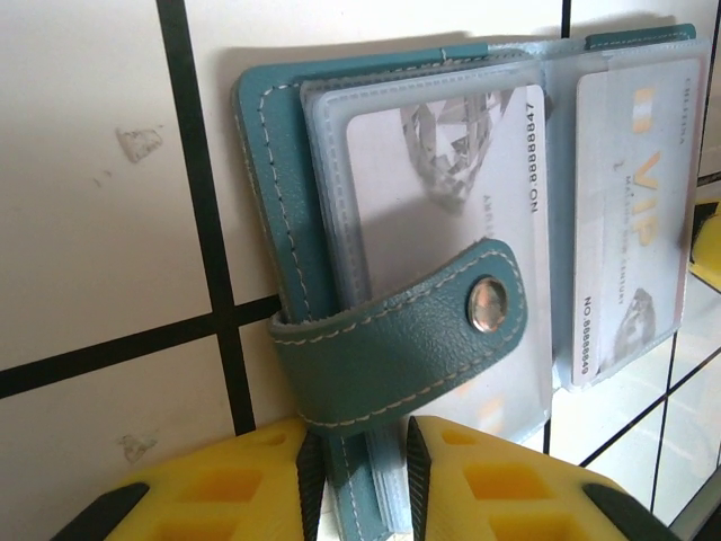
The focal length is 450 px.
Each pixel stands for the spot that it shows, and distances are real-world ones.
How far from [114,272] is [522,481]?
0.070 meters

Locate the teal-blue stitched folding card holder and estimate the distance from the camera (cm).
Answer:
(282, 225), 7.4 cm

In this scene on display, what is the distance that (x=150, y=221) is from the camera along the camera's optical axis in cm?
6.8

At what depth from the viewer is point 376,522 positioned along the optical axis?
0.329ft

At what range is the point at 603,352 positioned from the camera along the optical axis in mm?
133

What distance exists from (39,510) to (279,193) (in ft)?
0.198

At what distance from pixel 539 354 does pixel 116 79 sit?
108mm

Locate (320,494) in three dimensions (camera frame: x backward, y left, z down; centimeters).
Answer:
(-9.1, 0.8, 4.5)

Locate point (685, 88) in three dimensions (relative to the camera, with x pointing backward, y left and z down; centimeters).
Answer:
(-12.6, -9.3, -5.3)

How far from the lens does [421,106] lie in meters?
0.080

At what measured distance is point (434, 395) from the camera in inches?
2.87

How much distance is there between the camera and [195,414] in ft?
0.255

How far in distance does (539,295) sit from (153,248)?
0.088 m

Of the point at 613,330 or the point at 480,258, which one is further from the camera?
the point at 613,330

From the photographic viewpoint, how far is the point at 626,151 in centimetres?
11.8

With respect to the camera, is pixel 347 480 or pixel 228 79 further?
pixel 347 480

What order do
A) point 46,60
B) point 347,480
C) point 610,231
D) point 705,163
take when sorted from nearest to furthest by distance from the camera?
point 46,60 < point 347,480 < point 610,231 < point 705,163

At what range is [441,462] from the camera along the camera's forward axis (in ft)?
0.229
